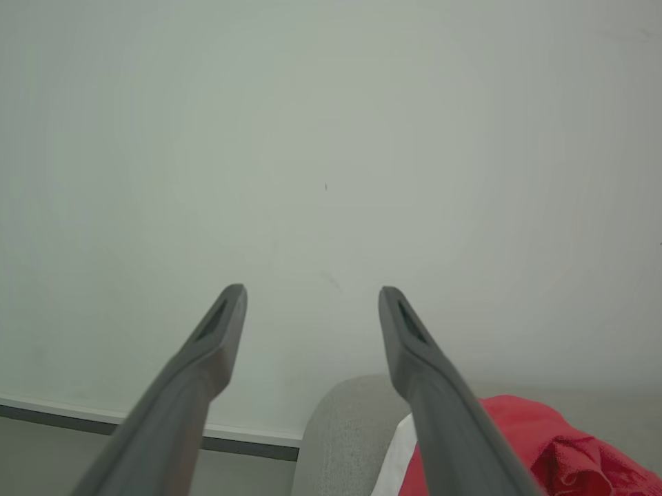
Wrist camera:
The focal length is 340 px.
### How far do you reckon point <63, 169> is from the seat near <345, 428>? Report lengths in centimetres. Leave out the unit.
64

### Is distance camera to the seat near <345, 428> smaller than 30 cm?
No

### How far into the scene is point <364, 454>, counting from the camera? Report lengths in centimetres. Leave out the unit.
36

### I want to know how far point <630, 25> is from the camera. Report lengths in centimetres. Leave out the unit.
48

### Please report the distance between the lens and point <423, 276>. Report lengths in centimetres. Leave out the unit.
59

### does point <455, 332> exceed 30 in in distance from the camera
No

